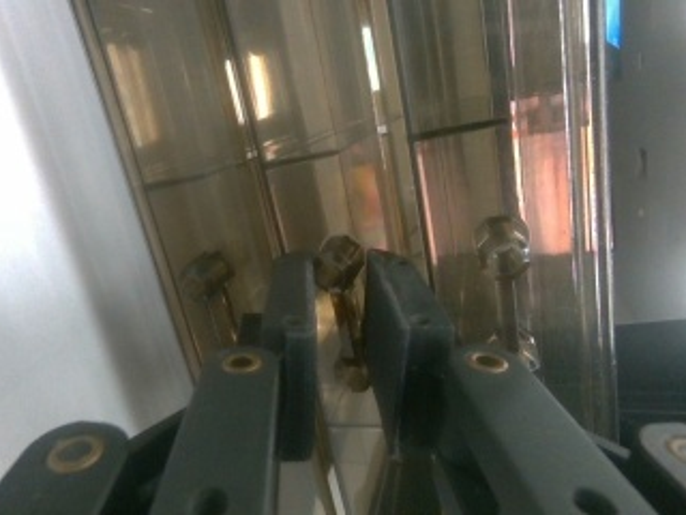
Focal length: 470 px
Prompt: Give me the range from the camera to the spot at pixel (438, 146).
Response: about 88 millimeters

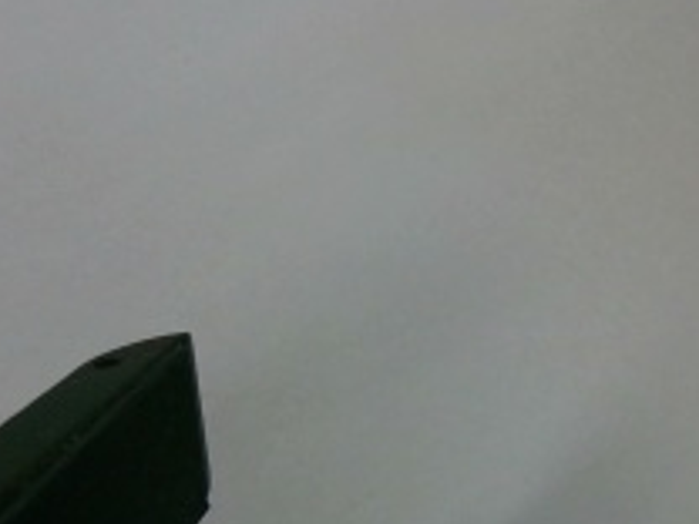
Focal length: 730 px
Prompt: Give me the range from the camera to the spot at pixel (136, 58).
Response: about 284 millimeters

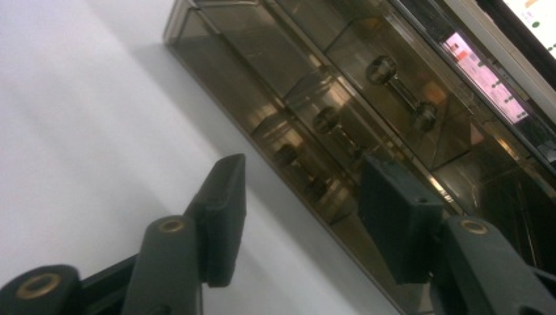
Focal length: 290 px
Prompt: Give me the range from the camera to the spot at pixel (311, 109).
Response: about 144 millimeters

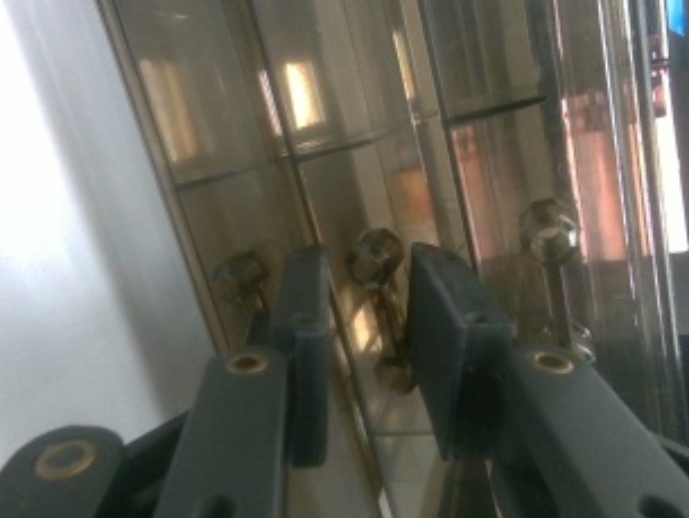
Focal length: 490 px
Prompt: Give me the range from the camera to the spot at pixel (231, 392).
Response: about 61 millimeters

